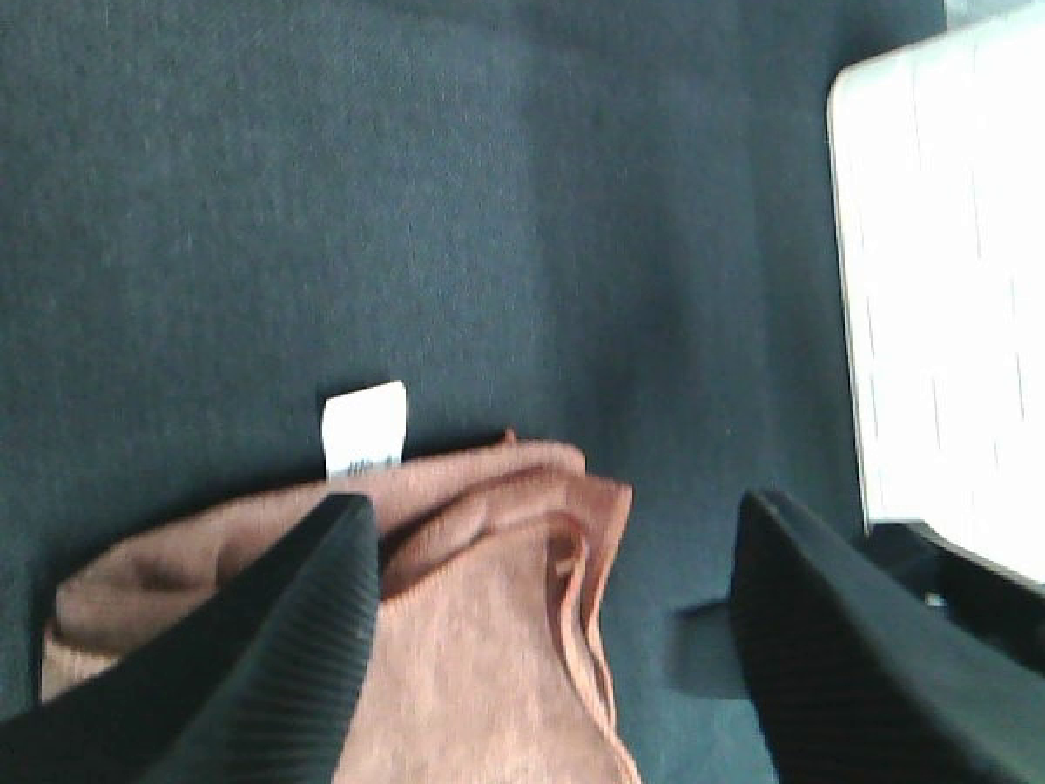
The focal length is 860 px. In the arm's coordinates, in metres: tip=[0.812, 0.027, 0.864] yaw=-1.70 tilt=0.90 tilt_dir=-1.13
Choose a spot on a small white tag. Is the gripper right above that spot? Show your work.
Small white tag: pixel (361, 422)
Spot straight below the gripper: (146, 478)
Gap right in the picture: about 0.060 m
Gap up in the picture: about 0.012 m
Picture right, in the arm's axes = (cos(yaw), sin(yaw)) = (cos(-1.70), sin(-1.70)) = (-0.129, -0.992)
Picture up, in the arm's axes = (-sin(yaw), cos(yaw)) = (0.992, -0.129)
Move = gap right * picture right + gap up * picture up = 0.060 * (-0.129, -0.992) + 0.012 * (0.992, -0.129) = (0.004, -0.061) m
New position = tip + move = (0.812, 0.027) + (0.004, -0.061) = (0.816, -0.034) m
Length of the move = sqrt(0.004^2 + (-0.061)^2) = 0.061 m
Lined up (within 0.02 m)? 0.061 >= 0.02, so no
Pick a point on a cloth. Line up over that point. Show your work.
Cloth: pixel (490, 678)
Spot straight below the gripper: (146, 478)
Gap right in the picture: about 0.114 m
Gap up in the picture: about -0.074 m
Picture right, in the arm's axes = (cos(yaw), sin(yaw)) = (cos(-1.70), sin(-1.70)) = (-0.129, -0.992)
Picture up, in the arm's axes = (-sin(yaw), cos(yaw)) = (0.992, -0.129)
Move = gap right * picture right + gap up * picture up = 0.114 * (-0.129, -0.992) + (-0.074) * (0.992, -0.129) = (-0.088, -0.104) m
New position = tip + move = (0.812, 0.027) + (-0.088, -0.104) = (0.724, -0.077) m
Length of the move = sqrt((-0.088)^2 + (-0.104)^2) = 0.136 m
Lined up already (within 0.02 m)? 0.136 >= 0.02, so no
